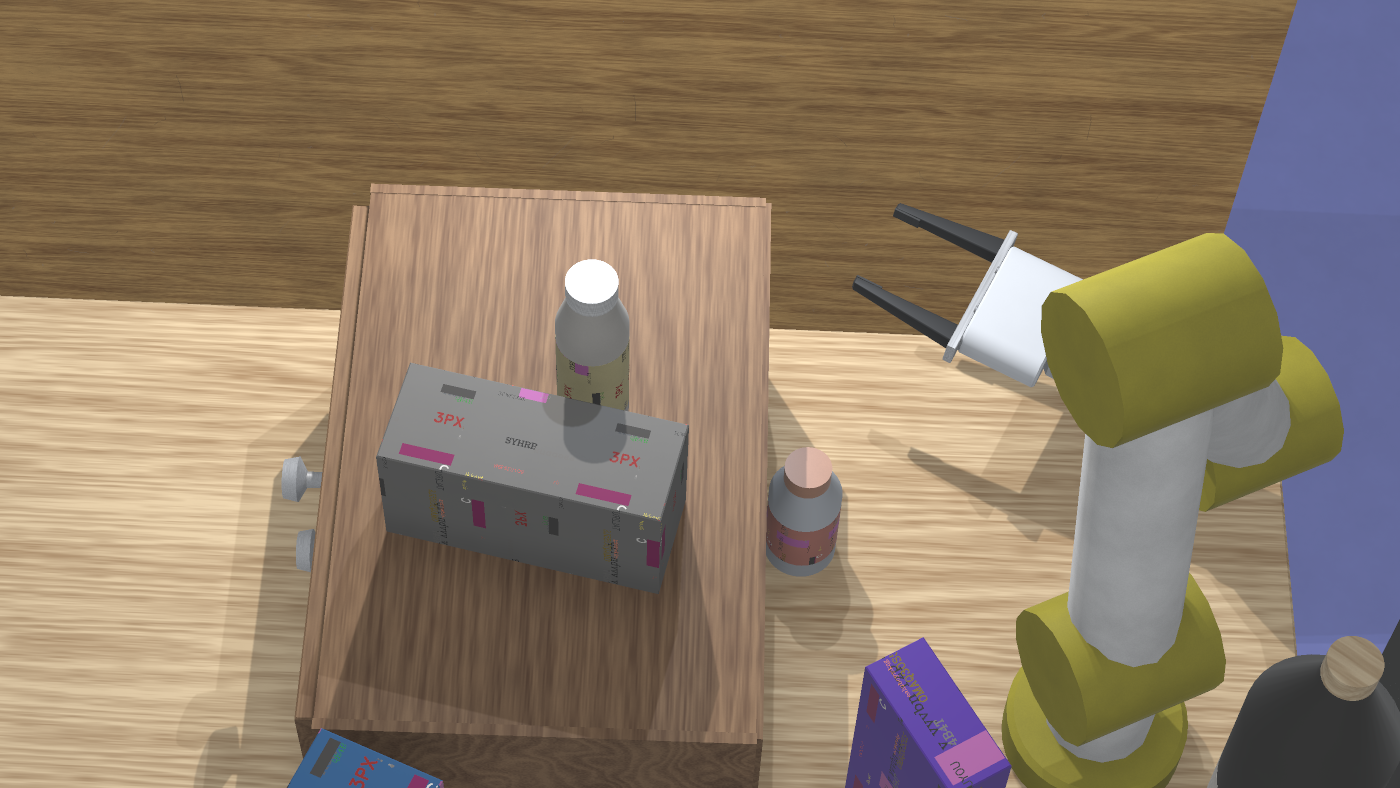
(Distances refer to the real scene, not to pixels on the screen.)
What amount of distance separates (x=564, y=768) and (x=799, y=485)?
0.854ft

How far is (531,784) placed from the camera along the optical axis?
1619 mm

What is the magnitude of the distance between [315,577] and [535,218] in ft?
0.91

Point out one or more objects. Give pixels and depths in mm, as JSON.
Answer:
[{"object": "bottle", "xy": [803, 513], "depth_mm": 1771}]

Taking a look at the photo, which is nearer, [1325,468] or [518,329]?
[518,329]

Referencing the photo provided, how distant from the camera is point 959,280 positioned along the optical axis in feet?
7.38

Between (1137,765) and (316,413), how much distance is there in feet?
1.94

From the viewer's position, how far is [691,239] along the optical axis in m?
1.75

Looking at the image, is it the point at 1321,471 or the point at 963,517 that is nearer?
the point at 963,517

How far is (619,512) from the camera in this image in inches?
60.83

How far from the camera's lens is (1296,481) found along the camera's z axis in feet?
9.42

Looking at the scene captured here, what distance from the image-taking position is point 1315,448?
1.77 m

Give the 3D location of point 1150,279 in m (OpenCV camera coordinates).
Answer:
(0.230, -0.058, 1.431)

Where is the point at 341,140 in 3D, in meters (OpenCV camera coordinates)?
(-0.271, -0.191, 2.121)

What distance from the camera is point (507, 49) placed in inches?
79.62

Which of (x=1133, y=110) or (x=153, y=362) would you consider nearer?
(x=153, y=362)

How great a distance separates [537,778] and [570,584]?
11.3 centimetres

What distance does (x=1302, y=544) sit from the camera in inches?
111.53
